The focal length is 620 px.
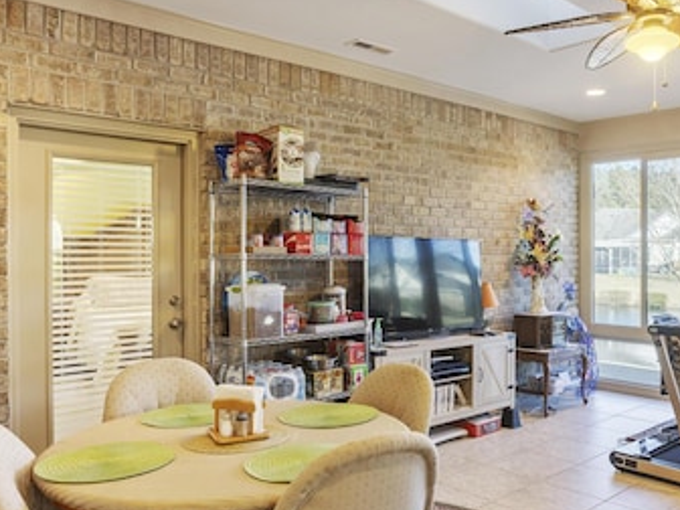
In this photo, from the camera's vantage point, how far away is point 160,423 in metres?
2.44

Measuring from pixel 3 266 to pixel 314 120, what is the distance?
6.69ft

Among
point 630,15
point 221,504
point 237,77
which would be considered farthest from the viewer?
point 237,77

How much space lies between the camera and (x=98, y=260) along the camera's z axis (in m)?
3.68

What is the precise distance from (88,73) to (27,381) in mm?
1620

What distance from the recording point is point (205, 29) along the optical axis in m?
3.84

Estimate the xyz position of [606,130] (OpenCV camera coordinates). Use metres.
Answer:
(2.73, -1.28, 6.07)

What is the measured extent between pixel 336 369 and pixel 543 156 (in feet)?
10.7

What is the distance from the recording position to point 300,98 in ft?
14.0

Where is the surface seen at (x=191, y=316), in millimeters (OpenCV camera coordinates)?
(-854, 366, 3874)

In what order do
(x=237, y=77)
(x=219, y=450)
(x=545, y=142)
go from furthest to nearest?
(x=545, y=142) > (x=237, y=77) > (x=219, y=450)

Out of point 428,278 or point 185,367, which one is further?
point 428,278

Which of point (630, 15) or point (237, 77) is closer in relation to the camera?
point (630, 15)

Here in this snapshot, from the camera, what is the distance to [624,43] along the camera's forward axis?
277cm

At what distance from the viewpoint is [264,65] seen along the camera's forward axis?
412 centimetres

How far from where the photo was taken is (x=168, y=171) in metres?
3.89

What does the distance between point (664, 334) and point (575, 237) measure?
2.75 m

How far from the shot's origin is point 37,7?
336cm

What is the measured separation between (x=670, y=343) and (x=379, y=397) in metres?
2.27

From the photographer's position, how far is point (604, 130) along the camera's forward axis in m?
6.09

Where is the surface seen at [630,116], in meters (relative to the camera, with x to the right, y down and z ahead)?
(2.89, -1.38, 5.86)

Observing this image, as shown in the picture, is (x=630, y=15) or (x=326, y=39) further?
(x=326, y=39)

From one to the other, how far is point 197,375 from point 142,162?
1.42 m
